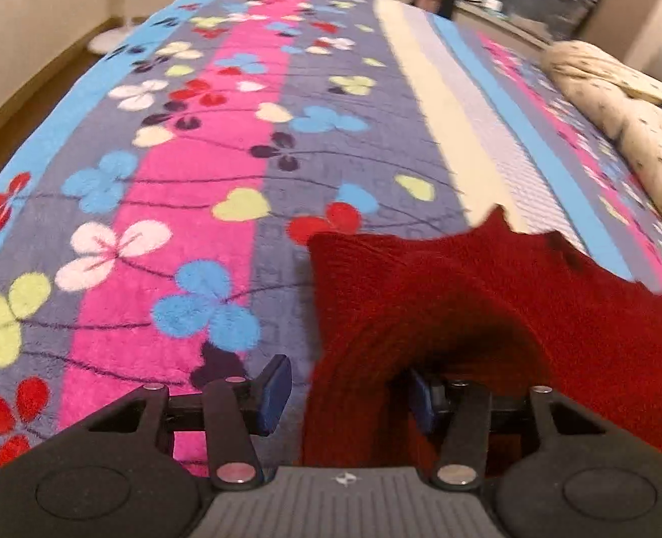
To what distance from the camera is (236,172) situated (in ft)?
1.023

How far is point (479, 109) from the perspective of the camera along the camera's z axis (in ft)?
1.959

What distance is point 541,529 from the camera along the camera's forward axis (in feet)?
0.133

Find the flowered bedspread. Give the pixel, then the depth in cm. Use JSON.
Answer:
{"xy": [239, 137], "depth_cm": 34.6}

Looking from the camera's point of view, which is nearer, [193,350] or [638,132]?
[193,350]

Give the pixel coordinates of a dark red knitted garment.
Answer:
(486,299)

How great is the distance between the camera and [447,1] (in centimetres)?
149.8

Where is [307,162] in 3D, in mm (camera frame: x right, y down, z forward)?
(-23, -101, 348)

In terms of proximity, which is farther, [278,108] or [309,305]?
[278,108]

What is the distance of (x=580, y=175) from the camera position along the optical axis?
0.582 meters

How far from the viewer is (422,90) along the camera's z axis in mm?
562

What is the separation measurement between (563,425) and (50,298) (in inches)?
10.50

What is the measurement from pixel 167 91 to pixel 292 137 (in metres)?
0.165

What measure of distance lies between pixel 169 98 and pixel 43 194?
0.185 meters

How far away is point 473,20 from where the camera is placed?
1.606 m

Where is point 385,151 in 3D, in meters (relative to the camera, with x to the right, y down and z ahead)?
(0.060, -0.130, 0.400)

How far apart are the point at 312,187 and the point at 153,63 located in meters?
0.314

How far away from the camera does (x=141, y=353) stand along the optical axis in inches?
7.64
